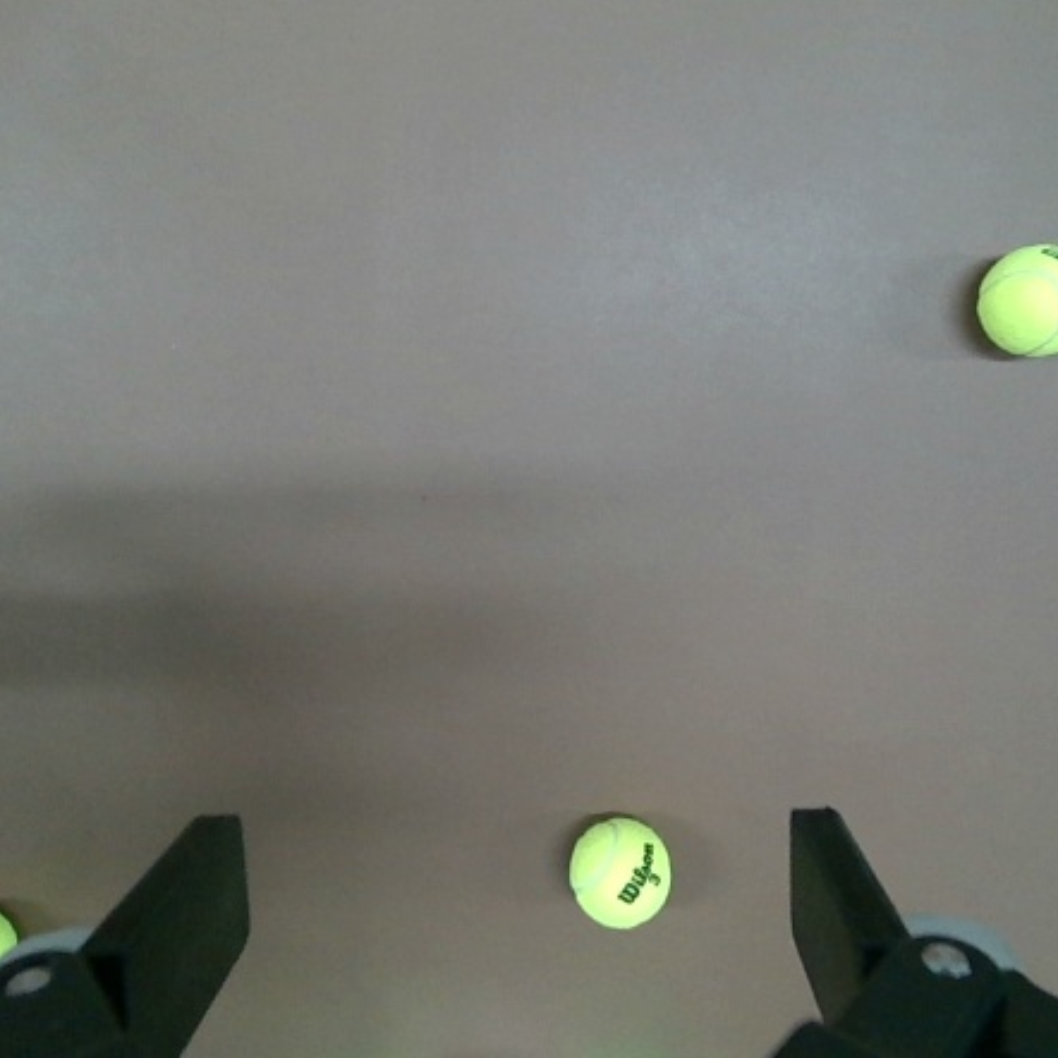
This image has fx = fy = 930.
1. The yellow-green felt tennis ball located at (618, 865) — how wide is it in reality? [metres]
I'd put it at 0.064 metres.
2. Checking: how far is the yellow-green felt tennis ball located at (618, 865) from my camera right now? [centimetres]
Maybe 59.8 centimetres.
